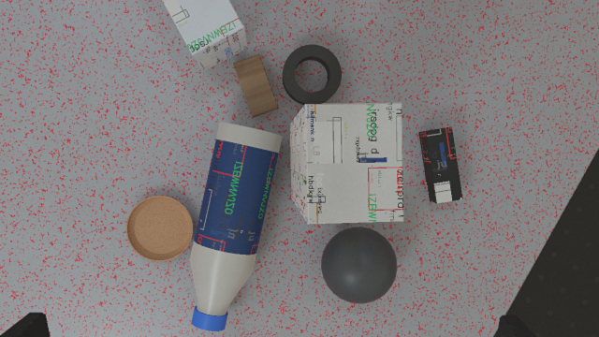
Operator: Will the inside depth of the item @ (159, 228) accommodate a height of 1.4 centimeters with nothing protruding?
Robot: no
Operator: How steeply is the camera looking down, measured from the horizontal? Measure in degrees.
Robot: 86
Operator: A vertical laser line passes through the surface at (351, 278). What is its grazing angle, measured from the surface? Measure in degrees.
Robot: 67
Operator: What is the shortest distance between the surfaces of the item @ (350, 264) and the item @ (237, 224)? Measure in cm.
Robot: 5.7
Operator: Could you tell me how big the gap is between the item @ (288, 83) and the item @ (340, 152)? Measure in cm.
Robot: 1.7
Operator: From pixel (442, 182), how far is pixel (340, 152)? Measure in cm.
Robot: 20.7
